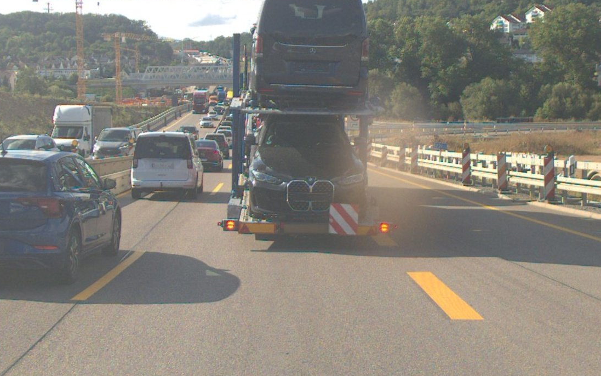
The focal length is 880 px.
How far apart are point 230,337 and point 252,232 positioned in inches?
231

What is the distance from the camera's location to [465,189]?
30.4 metres

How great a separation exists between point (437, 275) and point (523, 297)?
174 centimetres

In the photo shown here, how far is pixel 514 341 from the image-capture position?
23.5ft

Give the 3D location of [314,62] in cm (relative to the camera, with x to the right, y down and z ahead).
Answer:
(21, -182, 1342)

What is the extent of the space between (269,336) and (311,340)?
0.37 meters

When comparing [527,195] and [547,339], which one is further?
[527,195]

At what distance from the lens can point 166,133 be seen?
23944 mm

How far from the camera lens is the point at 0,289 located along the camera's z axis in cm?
950

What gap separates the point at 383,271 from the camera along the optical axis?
36.2 ft

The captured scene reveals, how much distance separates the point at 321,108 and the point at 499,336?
7.40 m

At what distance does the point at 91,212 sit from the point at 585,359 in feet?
19.8

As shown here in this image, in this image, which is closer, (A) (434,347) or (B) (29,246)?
(A) (434,347)

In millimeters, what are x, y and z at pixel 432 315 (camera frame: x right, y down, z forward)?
(1204, 1115, 8157)

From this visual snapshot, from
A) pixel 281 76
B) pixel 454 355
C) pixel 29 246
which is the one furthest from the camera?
pixel 281 76

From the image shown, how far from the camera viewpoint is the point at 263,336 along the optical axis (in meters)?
7.26

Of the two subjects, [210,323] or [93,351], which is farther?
[210,323]

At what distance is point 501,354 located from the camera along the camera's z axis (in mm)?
6719

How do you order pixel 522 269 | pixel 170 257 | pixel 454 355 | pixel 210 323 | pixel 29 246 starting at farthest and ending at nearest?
pixel 170 257, pixel 522 269, pixel 29 246, pixel 210 323, pixel 454 355

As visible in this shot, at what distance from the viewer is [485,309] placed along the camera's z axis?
8.51 meters

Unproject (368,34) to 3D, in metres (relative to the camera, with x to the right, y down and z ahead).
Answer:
(1.28, -2.71, 16.35)

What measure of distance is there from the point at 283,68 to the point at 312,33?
2.21 ft

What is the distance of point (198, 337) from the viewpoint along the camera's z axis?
7.16m
